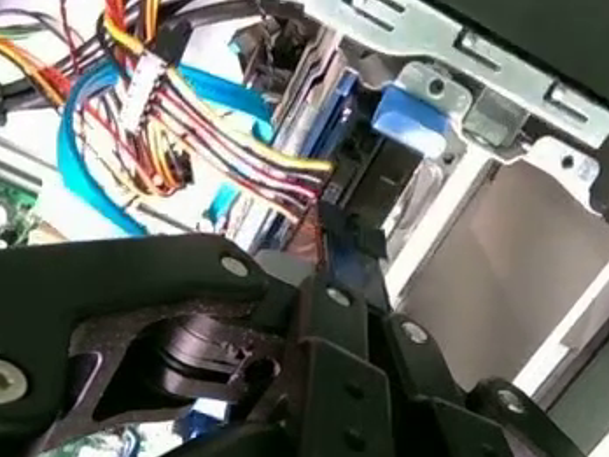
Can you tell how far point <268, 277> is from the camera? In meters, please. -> 0.124 meters.
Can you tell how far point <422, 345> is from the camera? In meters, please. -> 0.125 meters.
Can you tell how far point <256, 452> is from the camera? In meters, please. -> 0.083 meters.
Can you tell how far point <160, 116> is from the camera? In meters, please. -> 0.163 meters.
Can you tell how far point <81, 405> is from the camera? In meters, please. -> 0.094 meters.
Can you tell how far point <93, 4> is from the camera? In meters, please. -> 0.298 meters.
